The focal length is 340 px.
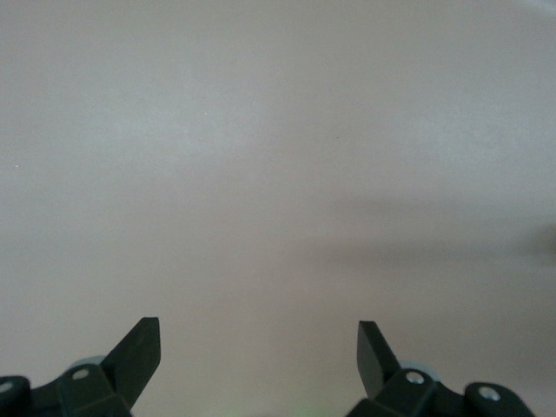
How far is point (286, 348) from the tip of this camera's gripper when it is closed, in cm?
56.0

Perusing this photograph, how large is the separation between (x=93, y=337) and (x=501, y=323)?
32.45 inches

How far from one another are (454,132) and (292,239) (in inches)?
14.11

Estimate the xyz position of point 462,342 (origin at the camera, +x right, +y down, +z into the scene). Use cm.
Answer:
(36.7, 26.3, 67.3)

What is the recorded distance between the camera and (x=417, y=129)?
0.614 metres

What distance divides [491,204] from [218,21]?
603 mm

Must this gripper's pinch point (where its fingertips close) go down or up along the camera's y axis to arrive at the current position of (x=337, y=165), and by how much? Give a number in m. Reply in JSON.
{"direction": "up", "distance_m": 0.149}

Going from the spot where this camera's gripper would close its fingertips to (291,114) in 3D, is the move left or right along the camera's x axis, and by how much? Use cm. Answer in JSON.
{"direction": "right", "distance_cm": 3.0}

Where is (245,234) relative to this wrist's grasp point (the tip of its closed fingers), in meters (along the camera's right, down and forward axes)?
(-0.057, -0.019, 0.482)

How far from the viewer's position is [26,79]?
1.981 ft

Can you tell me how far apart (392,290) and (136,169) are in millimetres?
542

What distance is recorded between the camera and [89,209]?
0.641 m

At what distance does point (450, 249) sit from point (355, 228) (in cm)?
18.9

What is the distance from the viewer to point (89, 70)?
1.972 feet

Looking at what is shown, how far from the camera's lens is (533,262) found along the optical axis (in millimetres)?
647

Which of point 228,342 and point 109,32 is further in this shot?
point 228,342

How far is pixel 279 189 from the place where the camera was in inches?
24.91

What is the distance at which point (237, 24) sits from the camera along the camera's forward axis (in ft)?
1.933

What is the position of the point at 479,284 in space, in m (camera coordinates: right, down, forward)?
(0.391, 0.142, 0.655)

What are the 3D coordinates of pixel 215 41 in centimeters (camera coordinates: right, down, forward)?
(-11.5, -30.3, 59.3)

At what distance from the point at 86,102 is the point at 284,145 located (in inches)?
14.58

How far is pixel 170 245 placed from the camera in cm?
65.1

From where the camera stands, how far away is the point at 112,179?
2.074ft

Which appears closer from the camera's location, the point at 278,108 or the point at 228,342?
the point at 278,108

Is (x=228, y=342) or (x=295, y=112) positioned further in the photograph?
(x=228, y=342)
